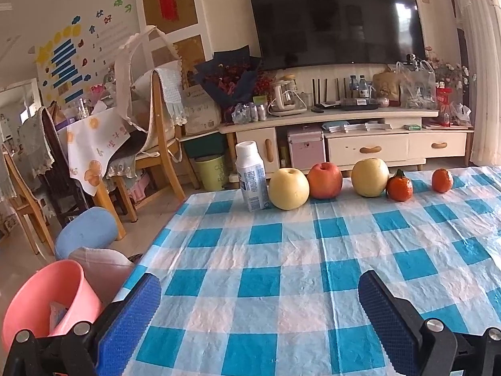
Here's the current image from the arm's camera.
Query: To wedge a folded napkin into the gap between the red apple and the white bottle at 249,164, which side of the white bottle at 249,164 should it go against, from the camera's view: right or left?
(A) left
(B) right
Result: B
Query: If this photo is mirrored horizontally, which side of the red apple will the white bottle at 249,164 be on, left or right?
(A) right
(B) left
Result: A
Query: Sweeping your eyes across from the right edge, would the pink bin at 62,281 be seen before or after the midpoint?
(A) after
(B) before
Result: A
